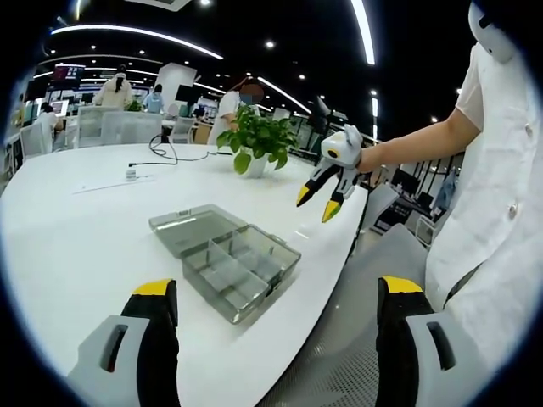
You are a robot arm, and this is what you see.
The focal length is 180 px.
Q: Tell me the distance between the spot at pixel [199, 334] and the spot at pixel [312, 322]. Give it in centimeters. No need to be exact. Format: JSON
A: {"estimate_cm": 16}
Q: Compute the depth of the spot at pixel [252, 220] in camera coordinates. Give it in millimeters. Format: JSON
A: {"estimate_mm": 459}
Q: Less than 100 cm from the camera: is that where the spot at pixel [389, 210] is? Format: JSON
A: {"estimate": false}
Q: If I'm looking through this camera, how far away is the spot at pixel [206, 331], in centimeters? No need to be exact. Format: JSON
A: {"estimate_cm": 16}
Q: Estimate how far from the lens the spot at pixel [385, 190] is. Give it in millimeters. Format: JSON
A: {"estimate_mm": 1216}
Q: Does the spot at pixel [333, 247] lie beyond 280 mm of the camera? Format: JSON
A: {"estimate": true}
